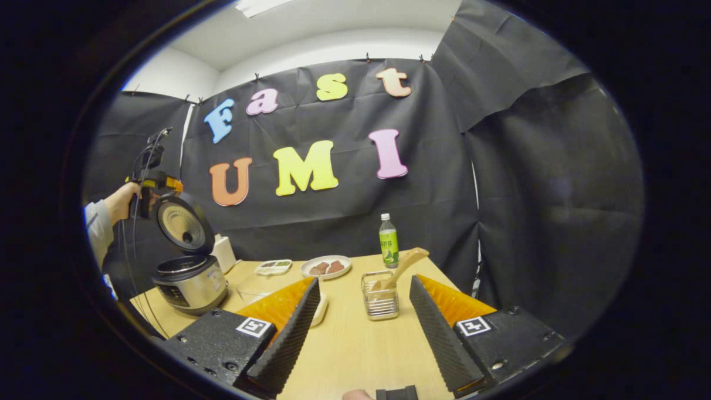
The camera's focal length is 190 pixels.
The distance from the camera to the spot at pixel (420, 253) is 29.6 cm.
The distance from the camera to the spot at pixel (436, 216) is 89.3 cm.
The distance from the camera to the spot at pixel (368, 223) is 95.0 cm.
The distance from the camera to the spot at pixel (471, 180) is 85.1 cm.
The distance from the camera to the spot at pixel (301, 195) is 96.4 cm.
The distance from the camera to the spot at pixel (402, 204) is 92.8 cm.
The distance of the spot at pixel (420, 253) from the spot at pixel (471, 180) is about 77.8 cm.
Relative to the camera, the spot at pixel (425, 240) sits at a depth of 90.4 cm.
